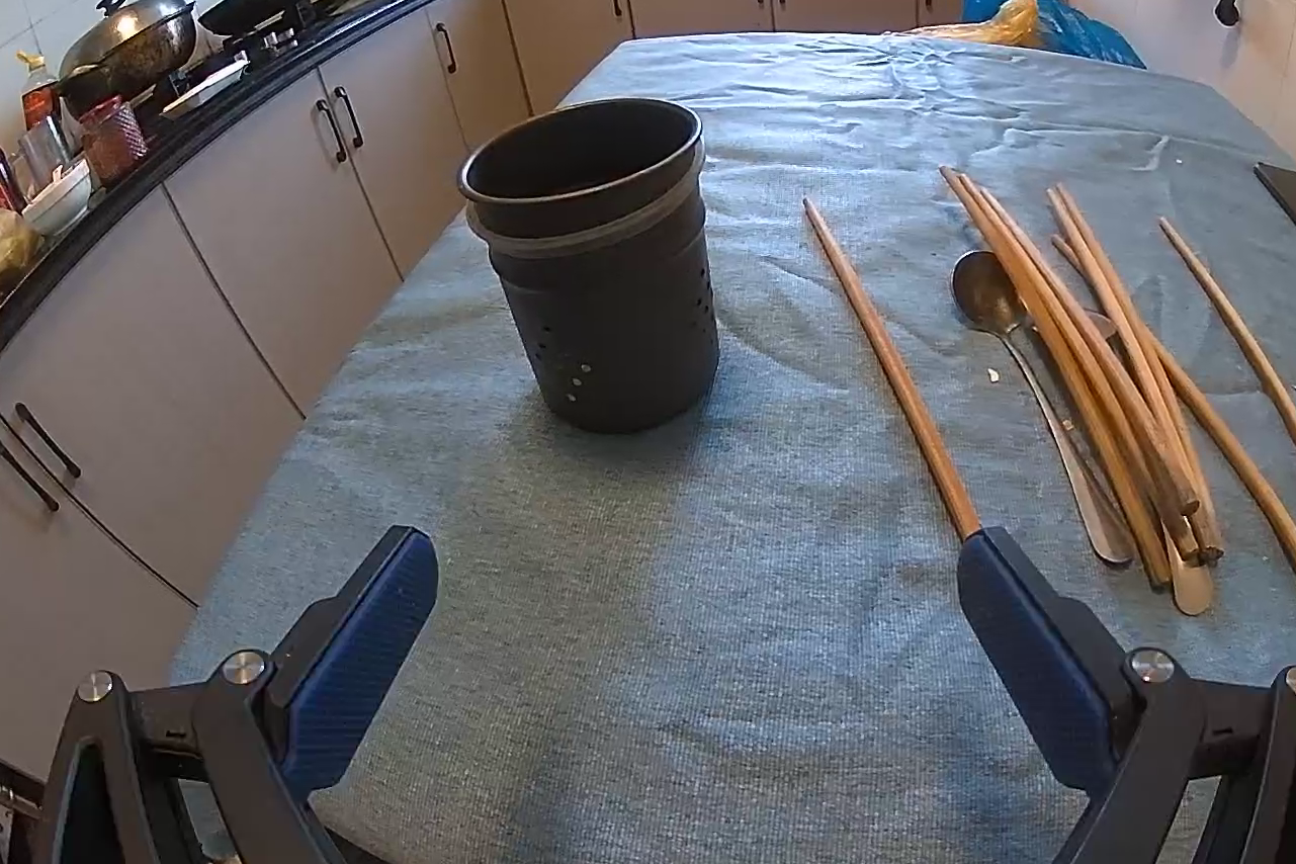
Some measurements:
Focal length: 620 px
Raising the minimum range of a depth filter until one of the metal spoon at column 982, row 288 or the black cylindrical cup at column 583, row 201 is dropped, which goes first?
the black cylindrical cup

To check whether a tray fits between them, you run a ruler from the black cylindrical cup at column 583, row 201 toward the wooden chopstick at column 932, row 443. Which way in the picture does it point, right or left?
right

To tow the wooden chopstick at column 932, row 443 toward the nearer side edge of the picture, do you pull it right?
yes

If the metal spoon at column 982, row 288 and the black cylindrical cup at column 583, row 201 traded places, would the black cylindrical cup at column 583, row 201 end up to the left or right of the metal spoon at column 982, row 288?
right

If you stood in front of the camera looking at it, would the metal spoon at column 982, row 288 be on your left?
yes

